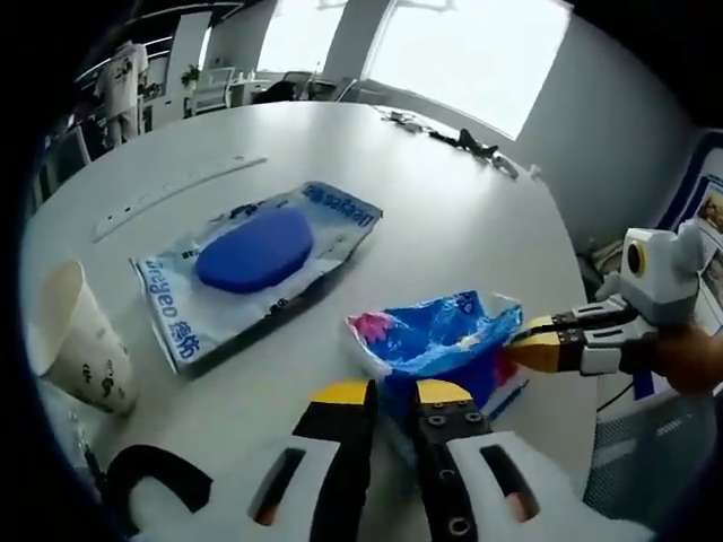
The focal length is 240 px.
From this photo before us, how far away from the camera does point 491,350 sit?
152mm

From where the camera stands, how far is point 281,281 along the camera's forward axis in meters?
0.16

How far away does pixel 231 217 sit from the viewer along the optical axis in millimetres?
192

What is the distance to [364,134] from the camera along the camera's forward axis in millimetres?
539

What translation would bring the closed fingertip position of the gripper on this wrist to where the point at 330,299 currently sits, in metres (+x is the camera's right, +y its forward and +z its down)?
(-0.039, 0.054, -0.034)

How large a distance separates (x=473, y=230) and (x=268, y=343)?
0.30 meters

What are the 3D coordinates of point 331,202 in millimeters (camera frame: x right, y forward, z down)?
(-54, 231, -77)

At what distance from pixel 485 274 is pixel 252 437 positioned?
26.9 cm

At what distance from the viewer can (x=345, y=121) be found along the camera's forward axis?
0.61 m

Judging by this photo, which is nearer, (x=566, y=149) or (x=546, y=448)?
(x=546, y=448)

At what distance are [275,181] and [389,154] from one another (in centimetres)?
28.2

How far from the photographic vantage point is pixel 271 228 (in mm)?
190

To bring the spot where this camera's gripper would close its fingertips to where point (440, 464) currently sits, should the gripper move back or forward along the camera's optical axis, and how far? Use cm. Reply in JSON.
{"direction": "back", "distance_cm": 7.4}

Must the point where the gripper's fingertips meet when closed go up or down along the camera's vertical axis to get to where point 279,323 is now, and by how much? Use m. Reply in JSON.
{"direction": "up", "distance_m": 0.020}

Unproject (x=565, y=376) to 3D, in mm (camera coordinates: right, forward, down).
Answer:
(198, 190, 107)

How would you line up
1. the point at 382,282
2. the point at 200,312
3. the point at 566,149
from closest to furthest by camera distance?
the point at 200,312 < the point at 382,282 < the point at 566,149

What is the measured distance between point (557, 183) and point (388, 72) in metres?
1.99

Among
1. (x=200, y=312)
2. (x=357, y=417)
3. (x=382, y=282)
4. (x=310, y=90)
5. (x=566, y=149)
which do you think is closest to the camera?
(x=357, y=417)

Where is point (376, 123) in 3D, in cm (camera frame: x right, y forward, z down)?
(-2.8, 70.7, -53.9)

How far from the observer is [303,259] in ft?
0.59

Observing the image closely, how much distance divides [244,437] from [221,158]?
390 millimetres

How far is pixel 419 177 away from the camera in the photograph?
0.41m

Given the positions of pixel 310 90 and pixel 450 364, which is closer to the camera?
pixel 450 364

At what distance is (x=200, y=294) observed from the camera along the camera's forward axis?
13.5cm

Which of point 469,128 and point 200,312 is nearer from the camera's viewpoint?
point 200,312

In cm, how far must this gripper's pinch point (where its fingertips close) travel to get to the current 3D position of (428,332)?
5.0

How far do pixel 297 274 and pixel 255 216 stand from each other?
3.45 inches
